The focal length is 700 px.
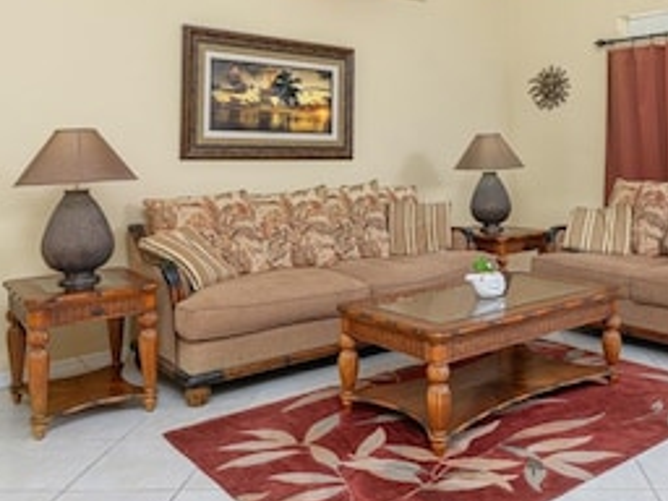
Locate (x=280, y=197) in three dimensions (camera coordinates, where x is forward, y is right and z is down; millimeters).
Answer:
(4543, -326, -365)

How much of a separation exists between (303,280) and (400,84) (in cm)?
213

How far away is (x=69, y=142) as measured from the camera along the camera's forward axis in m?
3.37

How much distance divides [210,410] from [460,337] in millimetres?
1307

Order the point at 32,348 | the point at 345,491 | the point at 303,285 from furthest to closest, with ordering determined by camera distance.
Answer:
1. the point at 303,285
2. the point at 32,348
3. the point at 345,491

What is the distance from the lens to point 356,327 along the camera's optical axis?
3.29m

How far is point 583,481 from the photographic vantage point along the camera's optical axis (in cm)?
267

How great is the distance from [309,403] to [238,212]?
50.6 inches

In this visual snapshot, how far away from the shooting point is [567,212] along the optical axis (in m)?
5.80

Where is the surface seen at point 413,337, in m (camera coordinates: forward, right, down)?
(2.98, 0.35, 0.35)

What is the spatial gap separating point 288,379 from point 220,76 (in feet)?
6.46

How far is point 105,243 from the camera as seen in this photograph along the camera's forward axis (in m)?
3.42

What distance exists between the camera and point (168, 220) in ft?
13.3

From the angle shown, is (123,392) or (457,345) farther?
(123,392)

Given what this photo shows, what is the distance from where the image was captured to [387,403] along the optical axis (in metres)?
3.18

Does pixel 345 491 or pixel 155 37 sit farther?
pixel 155 37

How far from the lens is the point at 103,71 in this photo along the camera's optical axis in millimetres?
4096

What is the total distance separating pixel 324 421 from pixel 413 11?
11.2 ft

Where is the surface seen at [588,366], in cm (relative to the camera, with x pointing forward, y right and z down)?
(359, 132, 58)

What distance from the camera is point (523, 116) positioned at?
19.8 ft

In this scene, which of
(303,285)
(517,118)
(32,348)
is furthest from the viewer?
(517,118)

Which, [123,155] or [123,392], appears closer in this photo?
[123,392]

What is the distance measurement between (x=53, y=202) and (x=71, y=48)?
0.87m
